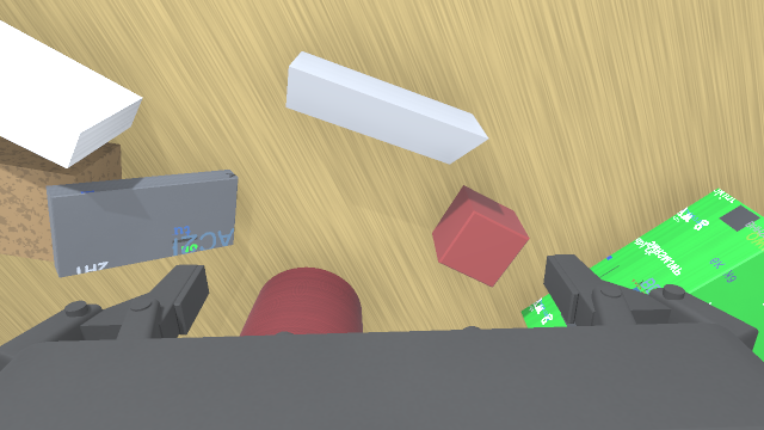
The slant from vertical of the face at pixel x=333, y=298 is 3°.
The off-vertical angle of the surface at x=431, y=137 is 35°.
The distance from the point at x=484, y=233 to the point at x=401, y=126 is 75 millimeters.
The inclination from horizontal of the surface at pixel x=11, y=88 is 90°.
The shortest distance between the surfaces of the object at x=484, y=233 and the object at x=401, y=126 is 16 millimeters.
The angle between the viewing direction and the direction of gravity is 26°.
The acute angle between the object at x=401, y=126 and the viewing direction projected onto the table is 68°.
